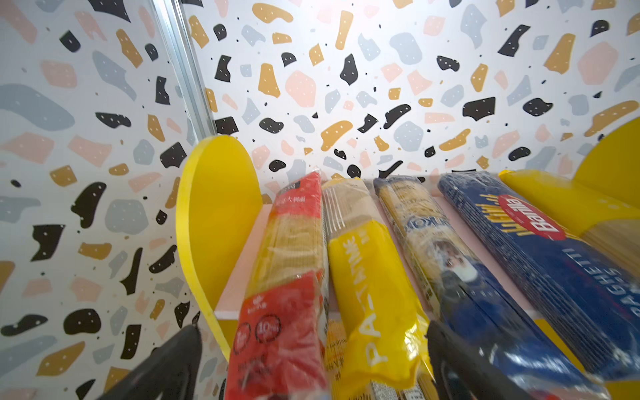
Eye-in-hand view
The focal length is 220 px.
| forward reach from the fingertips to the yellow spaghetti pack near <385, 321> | 4.6 centimeters |
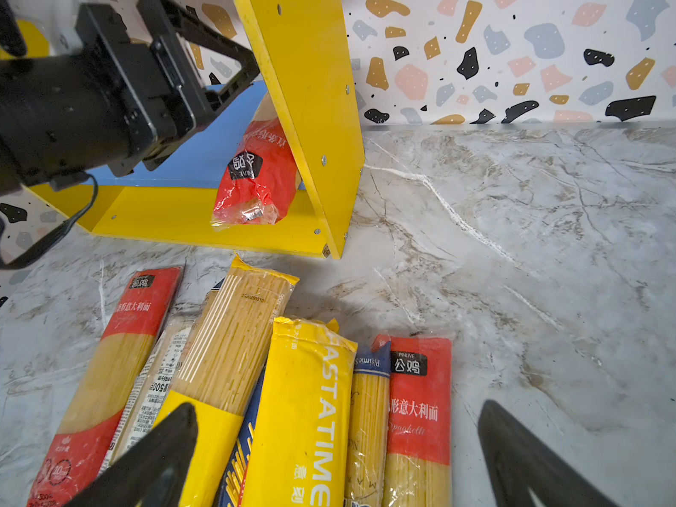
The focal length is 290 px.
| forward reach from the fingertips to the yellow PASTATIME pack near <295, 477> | 6.3 centimeters |
